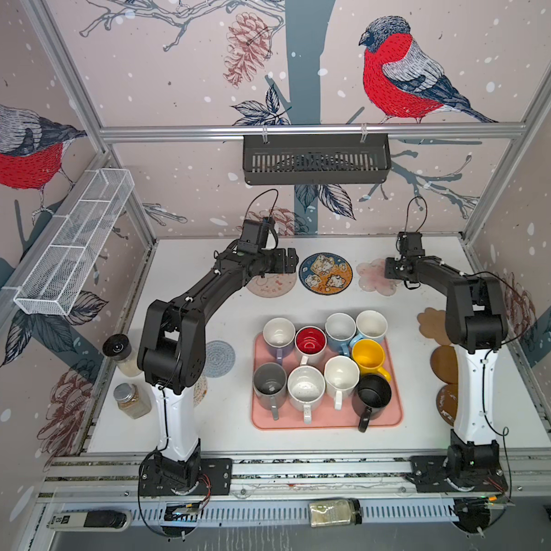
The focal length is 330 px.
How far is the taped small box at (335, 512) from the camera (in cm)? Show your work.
Edges: (308, 512), (362, 512)
Real size ≈ 11.0 cm
Size in the image = 362 - 308 = 54 px
Depth = focal length × real size / size in the image = 330 × 11.0 / 54 = 67.2 cm
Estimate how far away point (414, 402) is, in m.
0.856
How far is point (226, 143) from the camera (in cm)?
100.8
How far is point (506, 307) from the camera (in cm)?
106.2
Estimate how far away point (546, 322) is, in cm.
88.2
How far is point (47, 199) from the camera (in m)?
0.780
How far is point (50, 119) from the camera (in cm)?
78.3
